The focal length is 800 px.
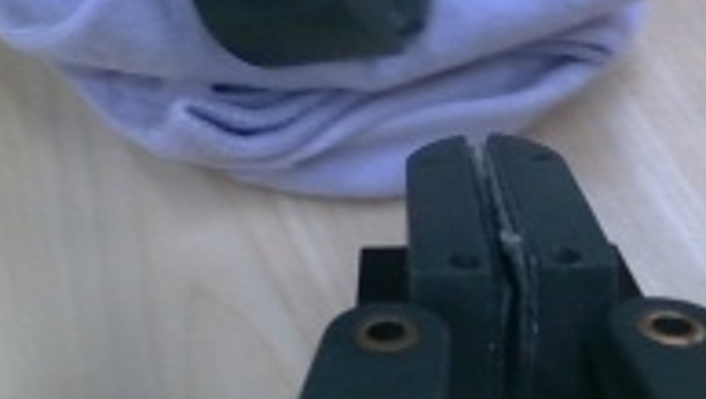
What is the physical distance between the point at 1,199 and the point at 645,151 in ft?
0.357

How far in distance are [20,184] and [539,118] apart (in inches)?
3.53

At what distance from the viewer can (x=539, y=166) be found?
0.268 ft

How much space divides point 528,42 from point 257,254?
0.176ft

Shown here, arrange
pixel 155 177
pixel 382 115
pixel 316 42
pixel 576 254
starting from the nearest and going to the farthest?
pixel 576 254 → pixel 316 42 → pixel 382 115 → pixel 155 177

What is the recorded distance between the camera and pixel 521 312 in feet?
0.212

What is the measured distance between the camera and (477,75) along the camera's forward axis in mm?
118

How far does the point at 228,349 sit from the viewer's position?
123mm

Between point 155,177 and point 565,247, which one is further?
point 155,177

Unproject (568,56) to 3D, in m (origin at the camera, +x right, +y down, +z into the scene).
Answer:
(0.033, -0.022, 0.119)

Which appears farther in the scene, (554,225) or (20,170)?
(20,170)

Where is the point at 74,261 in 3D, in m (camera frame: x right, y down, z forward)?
(-0.045, 0.010, 0.133)

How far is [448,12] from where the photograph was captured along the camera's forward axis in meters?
0.104

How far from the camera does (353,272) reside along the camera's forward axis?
0.126 meters

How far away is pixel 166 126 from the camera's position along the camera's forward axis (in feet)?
0.396

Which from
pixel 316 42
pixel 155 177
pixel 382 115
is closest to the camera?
pixel 316 42

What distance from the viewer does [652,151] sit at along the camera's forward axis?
0.128m

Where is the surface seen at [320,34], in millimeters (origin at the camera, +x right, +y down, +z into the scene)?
(-4, -19, 93)

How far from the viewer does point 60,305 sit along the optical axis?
12.9 cm

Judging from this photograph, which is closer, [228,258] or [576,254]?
[576,254]

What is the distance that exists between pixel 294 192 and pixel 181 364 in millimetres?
32

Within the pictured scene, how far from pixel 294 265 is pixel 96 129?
0.149ft
